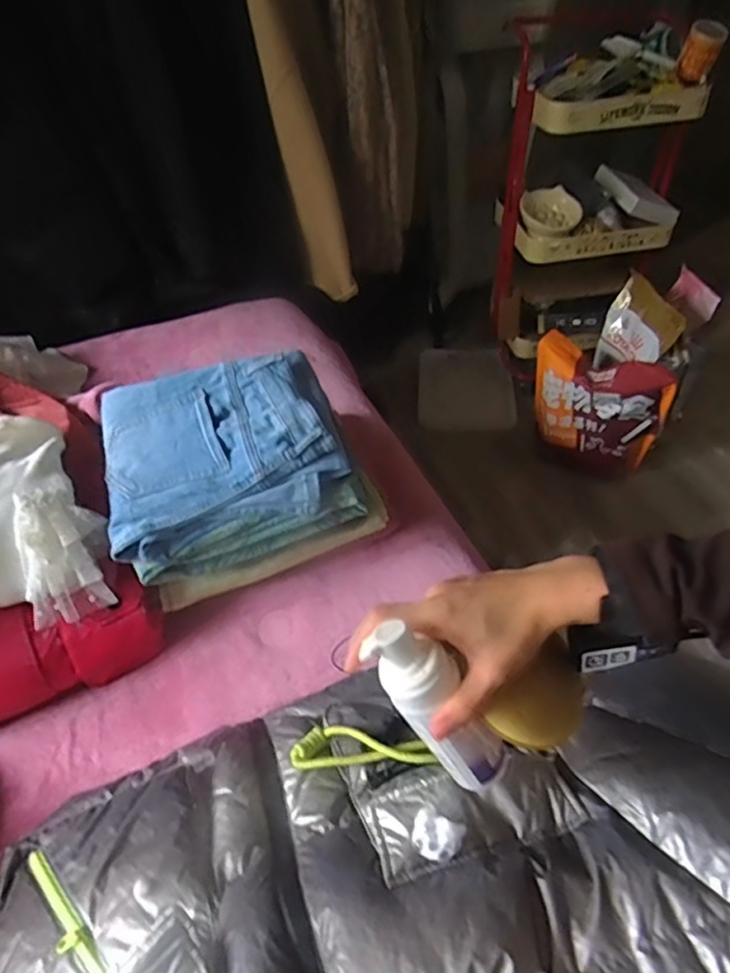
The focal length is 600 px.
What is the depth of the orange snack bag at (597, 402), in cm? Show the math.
Edge pixels: (535, 360), (674, 404)
Real size ≈ 34.2 cm
Size in pixels = sqrt((674 - 535)^2 + (404 - 360)^2) = 146 px
Depth = focal length * real size / size in pixels = 600 * 34.2 / 146 = 140.5 cm
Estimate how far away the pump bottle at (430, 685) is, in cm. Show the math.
Edge pixels: (381, 623), (495, 778)
Real size ≈ 12.9 cm
Size in pixels = sqrt((495 - 381)^2 + (778 - 623)^2) = 192 px
Depth = focal length * real size / size in pixels = 600 * 12.9 / 192 = 40.3 cm
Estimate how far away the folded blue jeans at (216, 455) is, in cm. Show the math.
Edge pixels: (107, 527), (355, 472)
Real size ≈ 30.1 cm
Size in pixels = sqrt((355 - 107)^2 + (527 - 472)^2) = 254 px
Depth = focal length * real size / size in pixels = 600 * 30.1 / 254 = 71.1 cm
